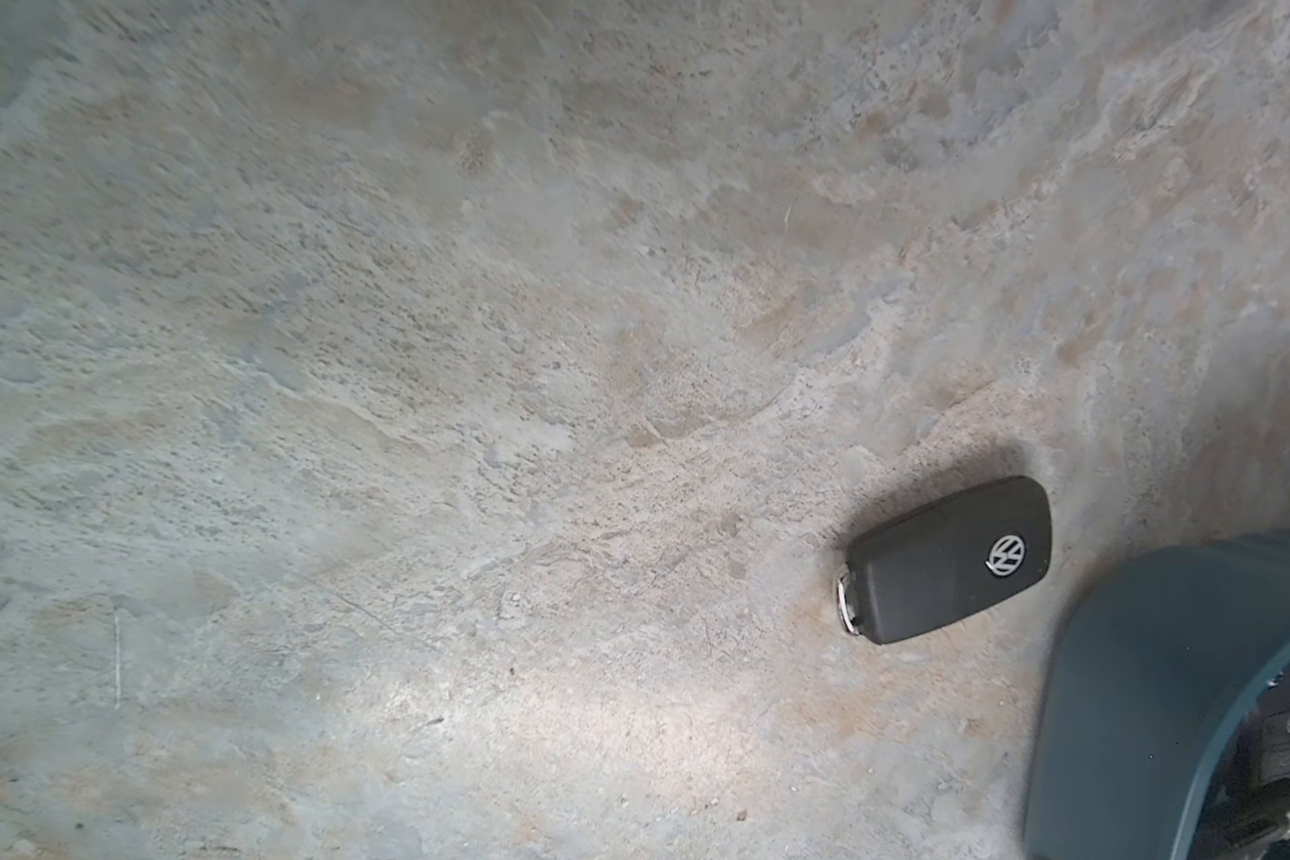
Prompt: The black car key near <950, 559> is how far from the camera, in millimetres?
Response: 188 mm

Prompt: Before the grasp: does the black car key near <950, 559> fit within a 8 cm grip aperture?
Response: Yes

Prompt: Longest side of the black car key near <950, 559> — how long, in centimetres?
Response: 7 cm

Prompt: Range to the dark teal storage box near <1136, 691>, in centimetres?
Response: 19 cm

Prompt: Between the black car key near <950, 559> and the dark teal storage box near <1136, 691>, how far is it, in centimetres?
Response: 7 cm

